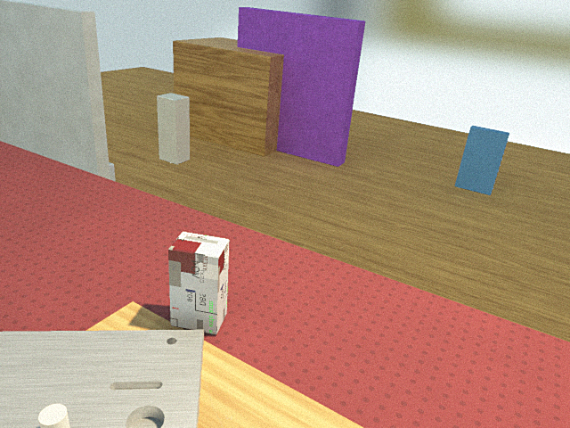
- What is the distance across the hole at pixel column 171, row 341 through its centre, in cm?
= 0.5
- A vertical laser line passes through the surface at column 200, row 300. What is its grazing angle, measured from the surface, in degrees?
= 0
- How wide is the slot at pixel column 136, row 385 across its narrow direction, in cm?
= 0.5
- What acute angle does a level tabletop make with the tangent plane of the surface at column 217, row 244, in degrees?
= 1
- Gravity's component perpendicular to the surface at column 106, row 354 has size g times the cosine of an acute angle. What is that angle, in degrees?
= 0
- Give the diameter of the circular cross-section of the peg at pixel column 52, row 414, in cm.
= 1.0
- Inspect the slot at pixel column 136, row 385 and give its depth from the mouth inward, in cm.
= 0.4
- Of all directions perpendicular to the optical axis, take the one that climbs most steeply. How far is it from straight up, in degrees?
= 26
